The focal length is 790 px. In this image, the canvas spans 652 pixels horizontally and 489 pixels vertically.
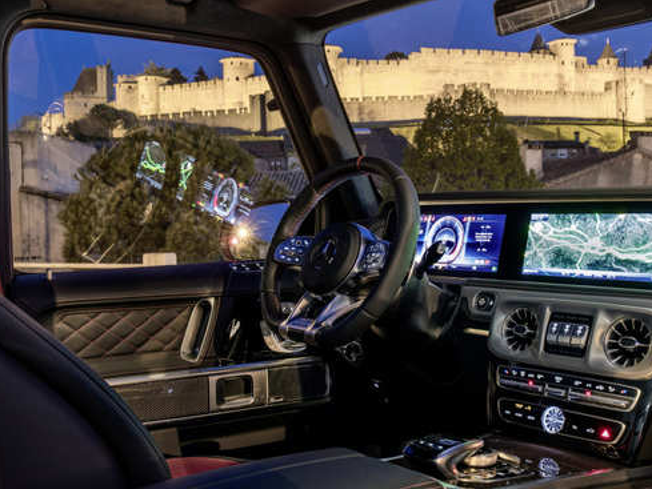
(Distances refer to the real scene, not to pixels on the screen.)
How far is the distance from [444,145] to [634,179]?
18013mm

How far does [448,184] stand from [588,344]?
1249 millimetres

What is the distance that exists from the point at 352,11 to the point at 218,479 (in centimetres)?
217

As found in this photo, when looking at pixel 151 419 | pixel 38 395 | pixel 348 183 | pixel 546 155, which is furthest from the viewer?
pixel 546 155

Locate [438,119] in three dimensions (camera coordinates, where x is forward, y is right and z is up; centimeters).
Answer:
(2938, 420, 470)

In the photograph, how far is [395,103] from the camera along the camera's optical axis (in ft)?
118

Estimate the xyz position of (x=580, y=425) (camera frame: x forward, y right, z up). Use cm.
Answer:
(204, 66, -47)

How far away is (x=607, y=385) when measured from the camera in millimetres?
1985

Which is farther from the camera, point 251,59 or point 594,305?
point 251,59

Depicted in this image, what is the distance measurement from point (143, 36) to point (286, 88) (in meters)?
0.59

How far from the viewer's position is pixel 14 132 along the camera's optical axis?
266 centimetres

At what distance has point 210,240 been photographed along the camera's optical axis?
3.27 meters

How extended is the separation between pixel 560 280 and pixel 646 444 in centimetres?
53

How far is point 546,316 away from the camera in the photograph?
216cm

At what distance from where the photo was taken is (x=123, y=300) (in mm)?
2688

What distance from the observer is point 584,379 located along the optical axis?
203cm

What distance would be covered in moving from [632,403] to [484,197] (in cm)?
88

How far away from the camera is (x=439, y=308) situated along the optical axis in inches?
86.7

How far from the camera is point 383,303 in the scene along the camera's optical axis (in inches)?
67.1

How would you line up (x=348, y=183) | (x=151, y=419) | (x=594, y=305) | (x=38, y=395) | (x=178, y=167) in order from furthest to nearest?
(x=178, y=167)
(x=348, y=183)
(x=151, y=419)
(x=594, y=305)
(x=38, y=395)

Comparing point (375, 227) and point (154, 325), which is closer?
point (375, 227)

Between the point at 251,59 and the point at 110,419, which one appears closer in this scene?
the point at 110,419

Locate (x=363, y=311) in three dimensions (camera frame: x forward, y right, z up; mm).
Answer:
(1711, 81, -144)
